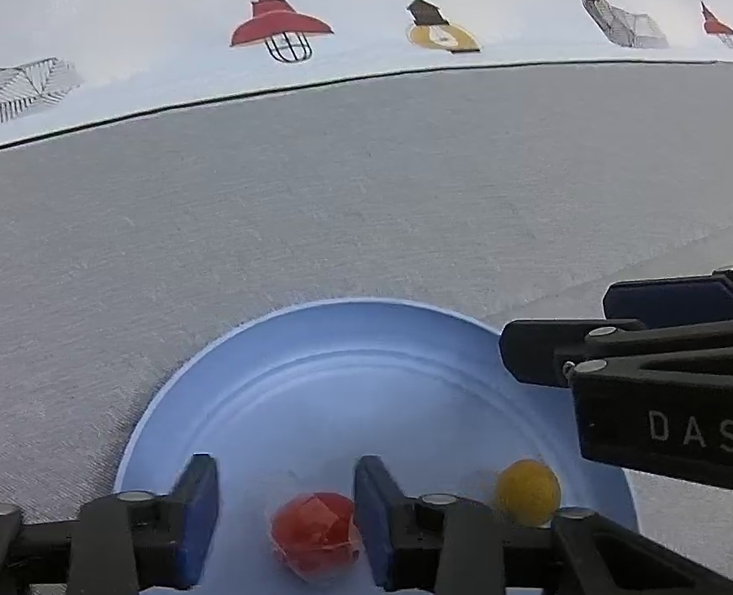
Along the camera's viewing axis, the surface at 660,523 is 25 centimetres out.
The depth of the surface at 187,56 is 40 centimetres.
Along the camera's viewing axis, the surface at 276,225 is 32 centimetres out.
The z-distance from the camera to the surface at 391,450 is 25 centimetres.
